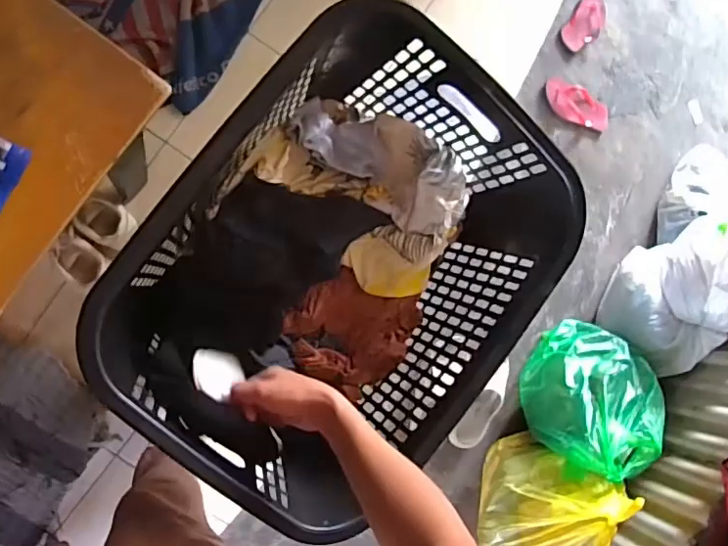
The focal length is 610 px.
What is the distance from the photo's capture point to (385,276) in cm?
82.1

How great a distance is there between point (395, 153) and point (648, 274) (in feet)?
2.825

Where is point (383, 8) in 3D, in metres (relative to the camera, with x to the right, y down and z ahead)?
(0.032, -0.275, 0.600)

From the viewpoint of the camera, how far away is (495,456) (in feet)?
4.536

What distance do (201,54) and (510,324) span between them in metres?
0.831

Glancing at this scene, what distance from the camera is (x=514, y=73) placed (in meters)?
1.390

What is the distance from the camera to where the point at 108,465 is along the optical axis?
3.665ft

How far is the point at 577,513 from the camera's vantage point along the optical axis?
46.47 inches

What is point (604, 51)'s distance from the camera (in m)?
1.486

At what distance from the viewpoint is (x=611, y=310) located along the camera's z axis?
4.651 feet

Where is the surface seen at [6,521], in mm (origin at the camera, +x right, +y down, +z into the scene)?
(-705, 550, 1029)

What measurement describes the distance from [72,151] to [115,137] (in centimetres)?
3.7

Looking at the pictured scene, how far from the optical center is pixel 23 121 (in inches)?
16.48

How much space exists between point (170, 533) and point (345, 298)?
378 mm

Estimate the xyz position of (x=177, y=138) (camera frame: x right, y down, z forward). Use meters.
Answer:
(-0.362, -0.266, 1.129)

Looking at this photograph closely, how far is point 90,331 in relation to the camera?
1.780ft
